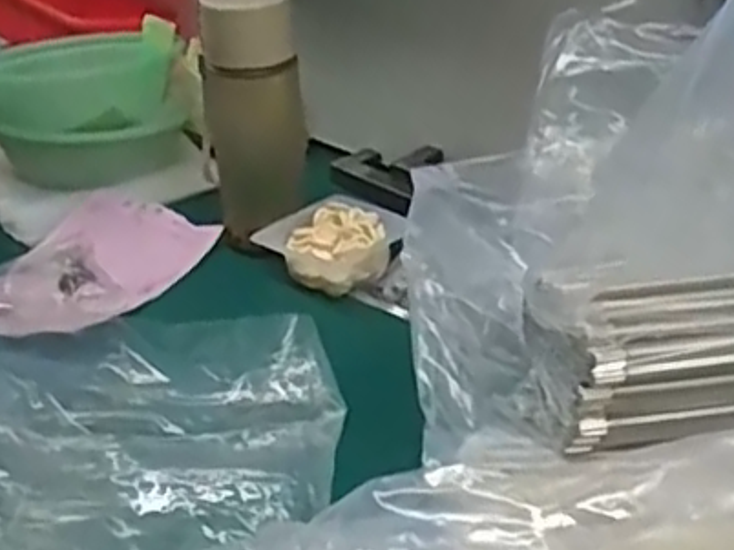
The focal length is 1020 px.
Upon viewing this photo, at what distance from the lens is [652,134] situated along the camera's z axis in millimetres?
584

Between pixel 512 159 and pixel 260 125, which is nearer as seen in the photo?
pixel 512 159

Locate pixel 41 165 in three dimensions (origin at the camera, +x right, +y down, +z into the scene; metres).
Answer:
(-0.269, -0.090, 0.837)

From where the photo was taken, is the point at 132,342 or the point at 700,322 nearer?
the point at 700,322

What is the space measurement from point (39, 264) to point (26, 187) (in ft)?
0.39

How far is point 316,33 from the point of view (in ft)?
3.72

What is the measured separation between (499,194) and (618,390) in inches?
7.28

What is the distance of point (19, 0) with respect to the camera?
1.05 m

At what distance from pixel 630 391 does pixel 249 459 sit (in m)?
0.23

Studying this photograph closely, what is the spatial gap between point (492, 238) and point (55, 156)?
16.58 inches

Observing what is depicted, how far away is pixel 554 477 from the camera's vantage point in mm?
408

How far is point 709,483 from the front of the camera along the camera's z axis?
0.38 meters

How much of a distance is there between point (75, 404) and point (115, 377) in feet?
0.15

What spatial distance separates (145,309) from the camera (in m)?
0.73

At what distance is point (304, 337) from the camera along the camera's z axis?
0.62m

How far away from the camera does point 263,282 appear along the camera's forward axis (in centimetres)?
77.0

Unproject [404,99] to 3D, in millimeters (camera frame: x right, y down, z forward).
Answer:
(38, -177, 1030)

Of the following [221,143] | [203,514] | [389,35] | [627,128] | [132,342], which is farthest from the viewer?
[389,35]

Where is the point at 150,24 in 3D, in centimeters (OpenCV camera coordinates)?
(-19.4, -22.4, 90.7)

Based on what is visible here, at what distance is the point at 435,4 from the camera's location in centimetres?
115.8

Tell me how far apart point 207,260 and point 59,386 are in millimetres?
169

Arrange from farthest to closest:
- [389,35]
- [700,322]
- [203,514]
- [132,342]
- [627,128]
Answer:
[389,35], [132,342], [627,128], [203,514], [700,322]

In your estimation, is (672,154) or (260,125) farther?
(260,125)
